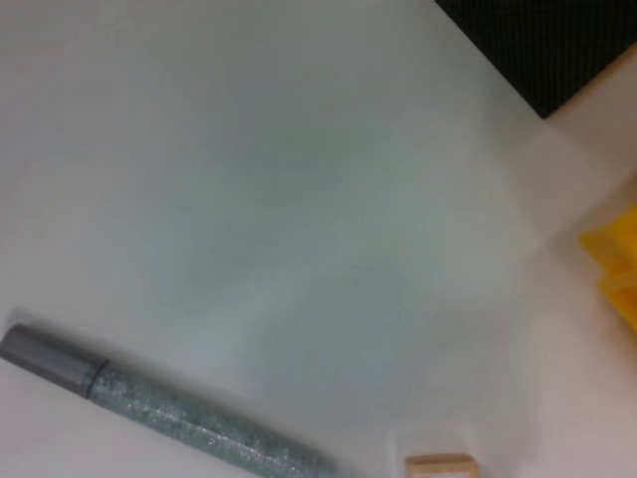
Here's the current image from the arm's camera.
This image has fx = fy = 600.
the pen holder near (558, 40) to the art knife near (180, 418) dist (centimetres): 16.1
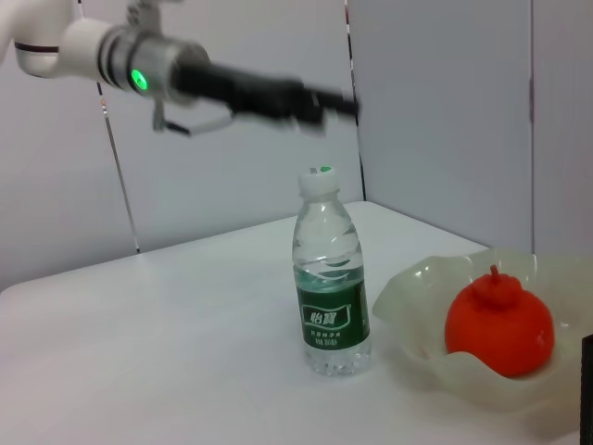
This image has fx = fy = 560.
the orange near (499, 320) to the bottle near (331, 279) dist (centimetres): 13.6
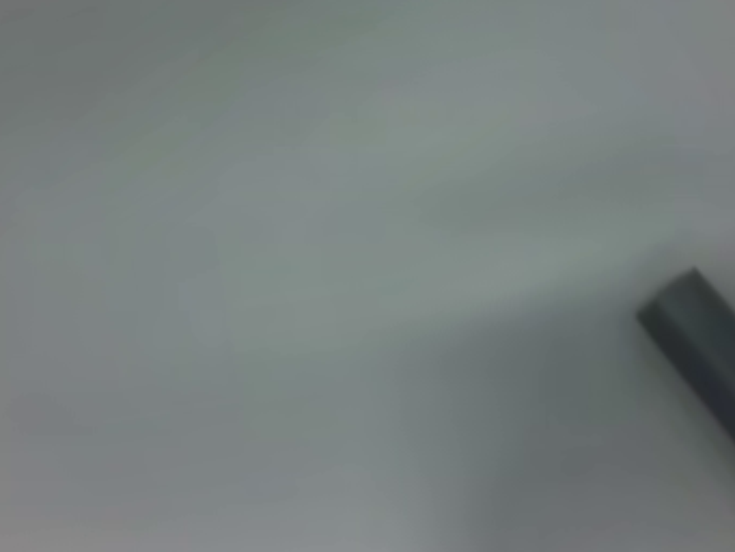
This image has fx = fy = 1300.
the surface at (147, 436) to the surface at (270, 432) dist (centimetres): 2.0
